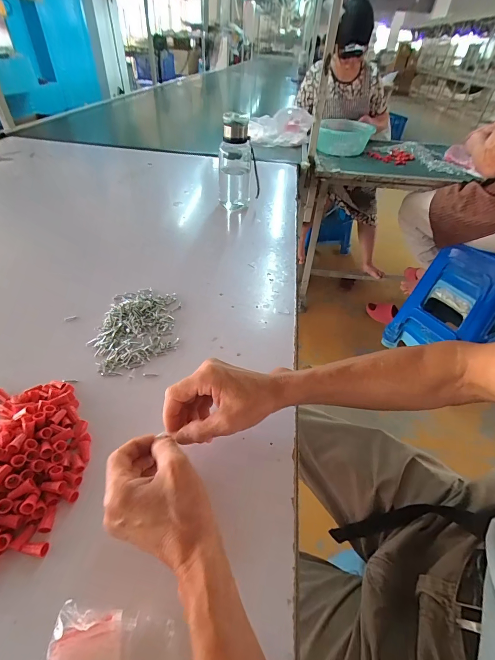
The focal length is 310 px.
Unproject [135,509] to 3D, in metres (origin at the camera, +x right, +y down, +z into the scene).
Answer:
(-0.090, 0.145, 0.254)

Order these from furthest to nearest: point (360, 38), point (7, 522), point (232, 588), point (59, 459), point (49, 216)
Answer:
point (360, 38)
point (49, 216)
point (59, 459)
point (7, 522)
point (232, 588)

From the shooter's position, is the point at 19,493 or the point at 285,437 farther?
the point at 285,437

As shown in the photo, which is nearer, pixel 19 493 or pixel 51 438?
pixel 19 493

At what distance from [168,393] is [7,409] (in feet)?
0.740

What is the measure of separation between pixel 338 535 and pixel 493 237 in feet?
3.829

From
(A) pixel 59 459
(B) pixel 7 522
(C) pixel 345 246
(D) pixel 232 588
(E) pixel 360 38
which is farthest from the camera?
(C) pixel 345 246

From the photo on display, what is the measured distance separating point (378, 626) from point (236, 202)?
36.32 inches

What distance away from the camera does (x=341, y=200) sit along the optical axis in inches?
68.94

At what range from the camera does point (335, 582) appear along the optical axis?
0.418 metres

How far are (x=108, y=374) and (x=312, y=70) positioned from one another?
2040 mm

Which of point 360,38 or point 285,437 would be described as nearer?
point 285,437

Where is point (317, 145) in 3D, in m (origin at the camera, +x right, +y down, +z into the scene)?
(0.320, -0.847, 1.443)

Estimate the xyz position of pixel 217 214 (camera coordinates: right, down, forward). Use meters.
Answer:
(-0.084, -0.328, 0.889)

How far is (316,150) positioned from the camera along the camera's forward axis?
1463mm

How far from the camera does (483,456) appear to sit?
127.9cm

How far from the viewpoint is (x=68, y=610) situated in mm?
250

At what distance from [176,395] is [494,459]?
1502mm

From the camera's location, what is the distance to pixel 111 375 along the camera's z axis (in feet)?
1.474

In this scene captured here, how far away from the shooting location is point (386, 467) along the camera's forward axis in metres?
0.461

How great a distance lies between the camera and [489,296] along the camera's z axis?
3.895 feet

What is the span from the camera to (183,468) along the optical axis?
0.277 meters

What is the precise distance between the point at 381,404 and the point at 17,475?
0.402m
